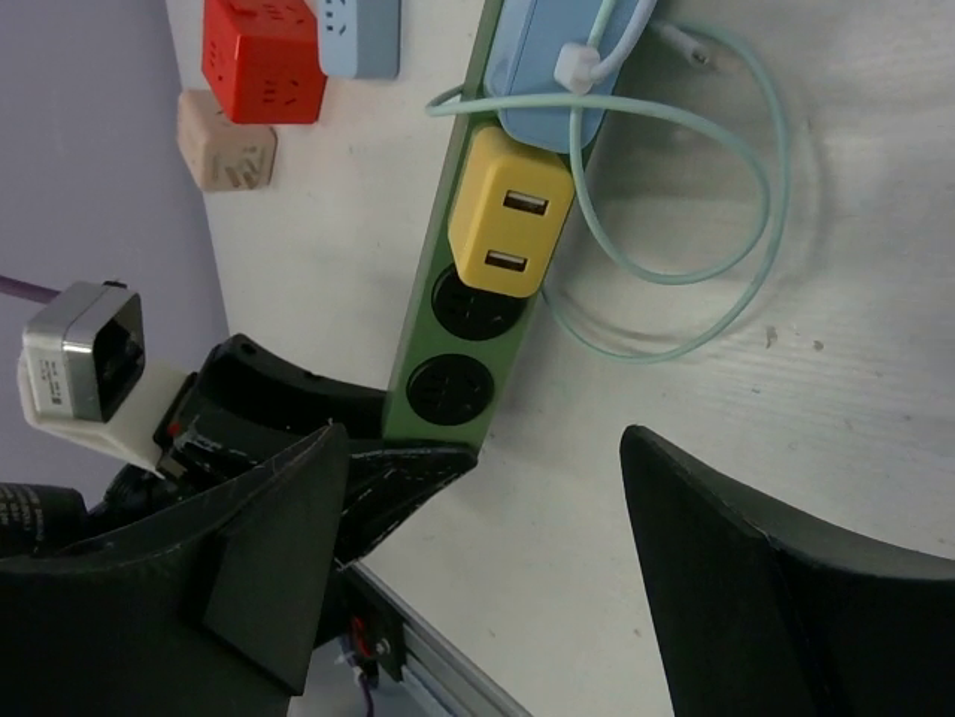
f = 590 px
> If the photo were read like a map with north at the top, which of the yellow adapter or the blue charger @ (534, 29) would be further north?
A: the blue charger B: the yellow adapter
A: the blue charger
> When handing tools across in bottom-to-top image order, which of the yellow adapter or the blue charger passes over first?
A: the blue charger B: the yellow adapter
B: the yellow adapter
